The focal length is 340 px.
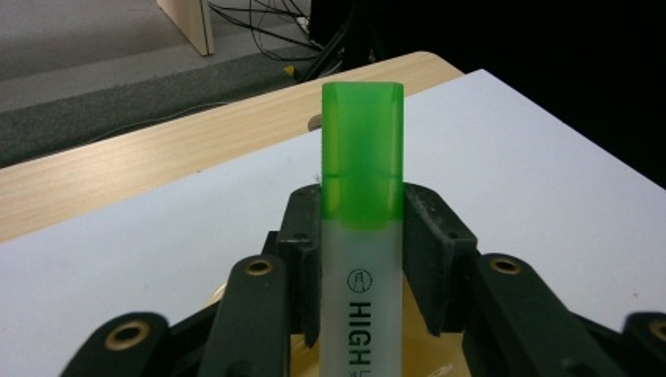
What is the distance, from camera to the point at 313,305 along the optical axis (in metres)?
0.07

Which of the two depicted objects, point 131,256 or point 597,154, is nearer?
point 131,256

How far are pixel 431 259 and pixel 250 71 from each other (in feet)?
5.25

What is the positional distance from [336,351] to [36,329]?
211 millimetres

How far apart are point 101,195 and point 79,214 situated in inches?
0.87

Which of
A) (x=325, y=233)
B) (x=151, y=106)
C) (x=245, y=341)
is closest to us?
(x=245, y=341)

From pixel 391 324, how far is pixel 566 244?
276 mm

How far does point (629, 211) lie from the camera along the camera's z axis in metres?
0.33

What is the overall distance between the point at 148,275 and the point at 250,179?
0.11m

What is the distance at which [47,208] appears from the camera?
27.2cm

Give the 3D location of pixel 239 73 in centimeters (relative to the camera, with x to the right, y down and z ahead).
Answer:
(-41.6, -51.5, 151.3)

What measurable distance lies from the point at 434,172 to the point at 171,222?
9.26 inches

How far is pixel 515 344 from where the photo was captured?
51mm

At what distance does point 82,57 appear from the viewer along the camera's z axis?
144.0 cm

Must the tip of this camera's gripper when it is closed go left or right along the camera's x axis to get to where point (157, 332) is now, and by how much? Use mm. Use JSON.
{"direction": "left", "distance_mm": 39}

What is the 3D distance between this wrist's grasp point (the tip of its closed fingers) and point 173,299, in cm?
17.0

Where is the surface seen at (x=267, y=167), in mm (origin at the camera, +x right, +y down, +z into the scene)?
(-58, -19, 306)

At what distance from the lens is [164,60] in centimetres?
149.9

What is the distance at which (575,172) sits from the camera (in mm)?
357

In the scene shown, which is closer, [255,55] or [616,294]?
[616,294]

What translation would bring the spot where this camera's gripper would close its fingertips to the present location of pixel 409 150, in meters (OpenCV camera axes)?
(0.067, -0.047, 0.231)

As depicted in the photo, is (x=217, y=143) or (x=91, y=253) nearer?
(x=91, y=253)

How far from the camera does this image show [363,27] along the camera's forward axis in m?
1.26

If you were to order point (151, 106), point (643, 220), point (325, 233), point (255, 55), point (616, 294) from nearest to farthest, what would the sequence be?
point (325, 233), point (616, 294), point (643, 220), point (151, 106), point (255, 55)

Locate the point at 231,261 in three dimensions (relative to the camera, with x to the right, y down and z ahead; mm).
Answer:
(-73, 52, 244)

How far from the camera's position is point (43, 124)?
1174mm

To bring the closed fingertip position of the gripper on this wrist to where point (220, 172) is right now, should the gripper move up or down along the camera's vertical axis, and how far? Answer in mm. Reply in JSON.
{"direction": "up", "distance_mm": 22}
